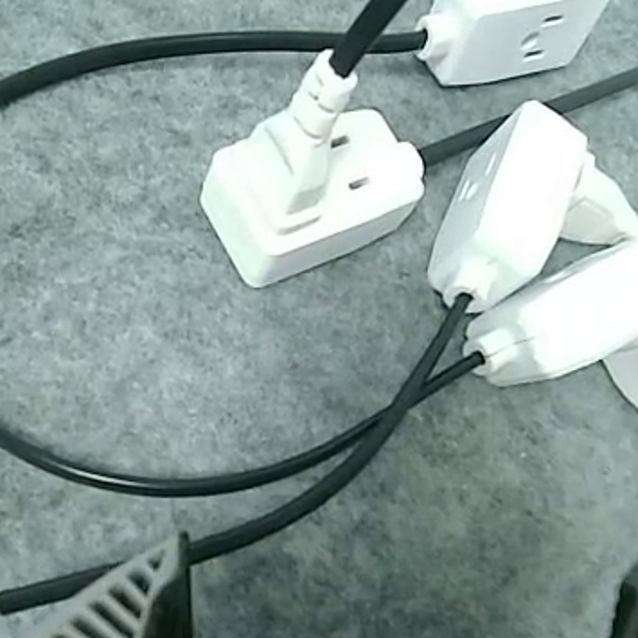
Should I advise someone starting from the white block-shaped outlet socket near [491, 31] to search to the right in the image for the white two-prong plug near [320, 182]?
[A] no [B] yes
[A] no
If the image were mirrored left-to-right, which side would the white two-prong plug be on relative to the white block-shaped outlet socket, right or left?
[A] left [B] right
[B] right
